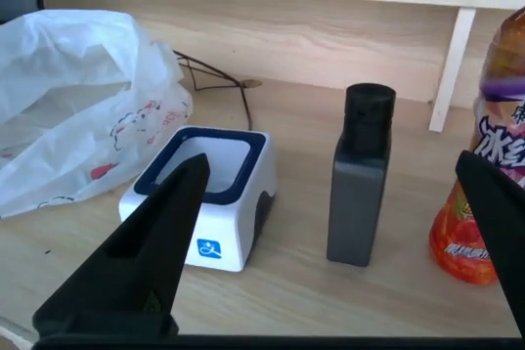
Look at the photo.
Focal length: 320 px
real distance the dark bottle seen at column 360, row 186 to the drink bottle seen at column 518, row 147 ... 0.089 m
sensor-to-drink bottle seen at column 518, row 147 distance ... 0.170 m
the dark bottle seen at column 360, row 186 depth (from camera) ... 0.199 m
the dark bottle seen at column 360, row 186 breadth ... 0.032 m
